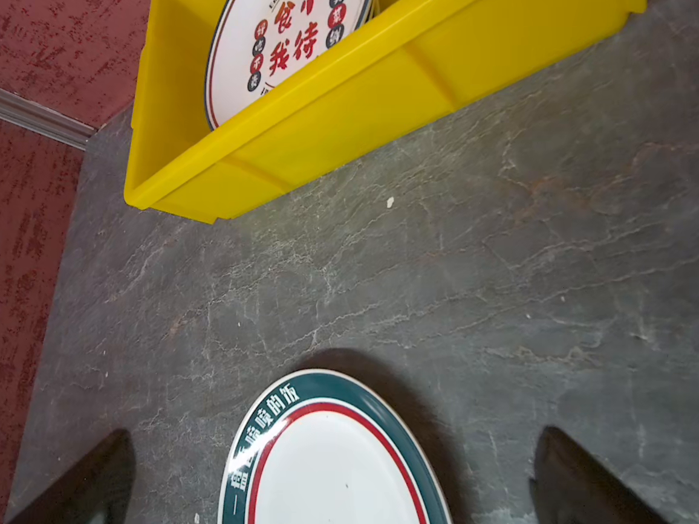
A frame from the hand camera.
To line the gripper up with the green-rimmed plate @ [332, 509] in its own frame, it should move 2 millimeters to the right and 170 millimeters down.
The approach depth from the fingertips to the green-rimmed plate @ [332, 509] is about 89 millimeters.
